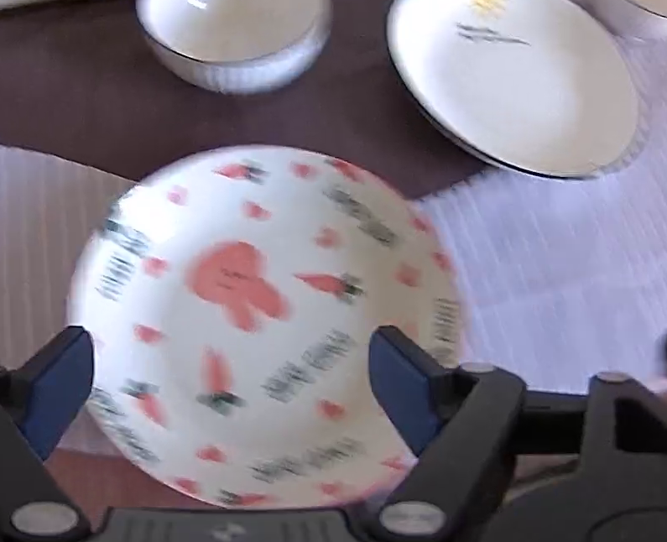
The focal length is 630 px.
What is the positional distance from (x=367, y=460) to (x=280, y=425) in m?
0.050

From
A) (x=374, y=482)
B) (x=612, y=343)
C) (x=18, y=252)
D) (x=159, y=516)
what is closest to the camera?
(x=159, y=516)

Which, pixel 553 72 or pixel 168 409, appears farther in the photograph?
pixel 553 72

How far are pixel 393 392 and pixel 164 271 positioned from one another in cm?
23.8

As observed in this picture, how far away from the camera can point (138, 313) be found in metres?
0.331

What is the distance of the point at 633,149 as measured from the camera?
0.408 meters

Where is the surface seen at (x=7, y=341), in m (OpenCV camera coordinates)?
(-0.181, 0.044, 0.321)

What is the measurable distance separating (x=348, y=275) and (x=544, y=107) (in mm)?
212

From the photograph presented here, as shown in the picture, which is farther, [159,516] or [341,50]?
[341,50]

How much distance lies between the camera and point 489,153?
38.2 cm

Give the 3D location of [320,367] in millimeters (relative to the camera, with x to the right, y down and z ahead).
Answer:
(-6, 53, 341)

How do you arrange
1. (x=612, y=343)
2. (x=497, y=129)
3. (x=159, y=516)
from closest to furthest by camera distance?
1. (x=159, y=516)
2. (x=612, y=343)
3. (x=497, y=129)

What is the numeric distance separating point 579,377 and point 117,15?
0.414m

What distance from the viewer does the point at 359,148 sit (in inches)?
16.13

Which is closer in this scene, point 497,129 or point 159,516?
point 159,516

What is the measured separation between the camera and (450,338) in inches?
13.13

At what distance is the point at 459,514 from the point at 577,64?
1.550 feet

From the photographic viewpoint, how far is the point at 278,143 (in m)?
0.403

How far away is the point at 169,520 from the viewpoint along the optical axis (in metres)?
0.063

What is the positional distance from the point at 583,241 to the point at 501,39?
0.583ft

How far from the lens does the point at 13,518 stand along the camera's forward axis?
0.193 ft

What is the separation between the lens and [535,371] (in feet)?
1.191

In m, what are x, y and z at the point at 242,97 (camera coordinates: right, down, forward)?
(-0.061, -0.118, 0.414)
